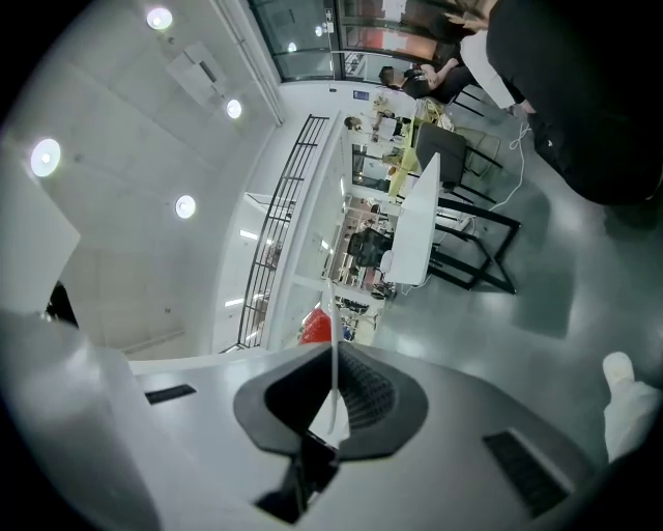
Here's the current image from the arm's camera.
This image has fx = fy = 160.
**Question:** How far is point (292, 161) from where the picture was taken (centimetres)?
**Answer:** About 429.3cm.

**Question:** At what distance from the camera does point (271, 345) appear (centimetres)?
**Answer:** About 392.5cm.

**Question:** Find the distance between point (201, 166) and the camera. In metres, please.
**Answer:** About 3.116m.

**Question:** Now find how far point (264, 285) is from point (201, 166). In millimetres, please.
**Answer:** About 3921mm.

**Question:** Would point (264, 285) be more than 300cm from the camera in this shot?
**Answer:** Yes.

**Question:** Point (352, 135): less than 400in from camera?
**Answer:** Yes.

